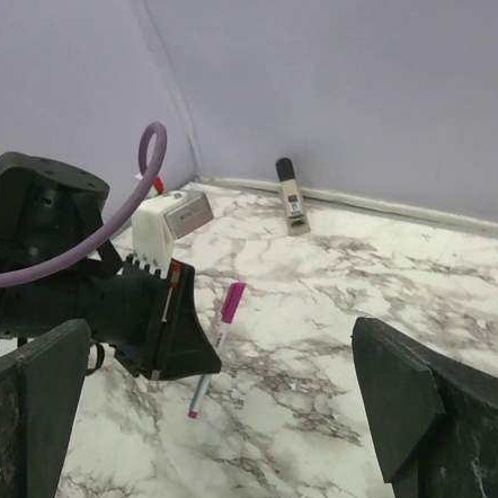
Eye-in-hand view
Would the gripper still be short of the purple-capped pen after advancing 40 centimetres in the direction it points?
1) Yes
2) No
2) No
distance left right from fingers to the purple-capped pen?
right: 0.6 centimetres
